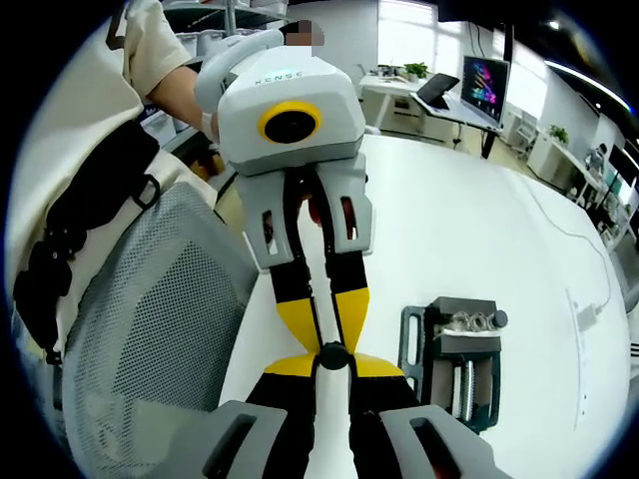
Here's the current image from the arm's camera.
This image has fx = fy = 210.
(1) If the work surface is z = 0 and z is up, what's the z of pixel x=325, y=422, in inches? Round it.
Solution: approx. 0 inches
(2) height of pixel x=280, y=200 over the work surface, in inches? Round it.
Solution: approx. 6 inches
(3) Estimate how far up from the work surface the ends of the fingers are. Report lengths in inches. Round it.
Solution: approx. 3 inches
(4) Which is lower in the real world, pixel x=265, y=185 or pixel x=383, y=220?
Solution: pixel x=383, y=220
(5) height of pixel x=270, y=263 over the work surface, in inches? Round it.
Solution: approx. 5 inches
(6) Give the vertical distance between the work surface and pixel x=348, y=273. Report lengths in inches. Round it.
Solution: approx. 5 inches
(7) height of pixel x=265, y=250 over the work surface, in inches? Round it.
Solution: approx. 5 inches
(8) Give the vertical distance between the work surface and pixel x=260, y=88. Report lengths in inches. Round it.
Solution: approx. 9 inches
